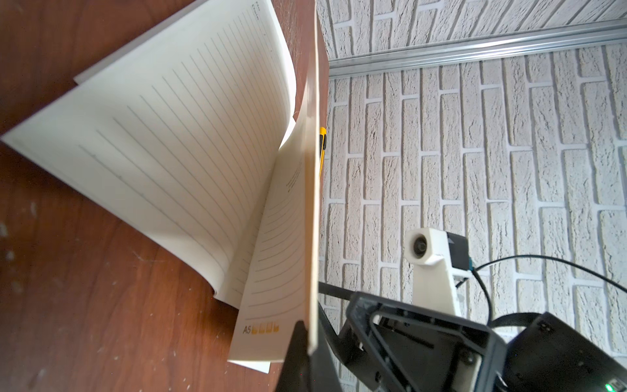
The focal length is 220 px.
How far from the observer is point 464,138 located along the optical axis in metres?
0.54

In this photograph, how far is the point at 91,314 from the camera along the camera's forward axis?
0.308ft

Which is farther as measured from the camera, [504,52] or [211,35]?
[504,52]

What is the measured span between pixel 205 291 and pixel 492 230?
1.934 ft

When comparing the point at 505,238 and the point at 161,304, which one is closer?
the point at 161,304

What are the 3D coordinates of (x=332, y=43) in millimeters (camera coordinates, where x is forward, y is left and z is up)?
(584, -64, 394)

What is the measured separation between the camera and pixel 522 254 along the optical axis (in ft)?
1.55

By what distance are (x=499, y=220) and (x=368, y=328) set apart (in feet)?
1.76

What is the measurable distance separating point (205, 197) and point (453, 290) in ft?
0.65

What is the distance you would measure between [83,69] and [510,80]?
2.513 feet

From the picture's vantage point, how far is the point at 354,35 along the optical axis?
0.56 meters

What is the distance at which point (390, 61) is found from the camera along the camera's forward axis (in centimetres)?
59.1

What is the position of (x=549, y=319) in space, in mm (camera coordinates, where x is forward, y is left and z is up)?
(173, -190, -87)

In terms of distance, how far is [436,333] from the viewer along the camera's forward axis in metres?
0.13

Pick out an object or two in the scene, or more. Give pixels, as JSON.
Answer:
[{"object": "lifted leaf", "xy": [285, 254]}]

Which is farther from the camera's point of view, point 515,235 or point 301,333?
point 515,235

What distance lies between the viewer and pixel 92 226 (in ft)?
0.30

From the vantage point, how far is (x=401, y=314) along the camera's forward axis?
13.9 cm
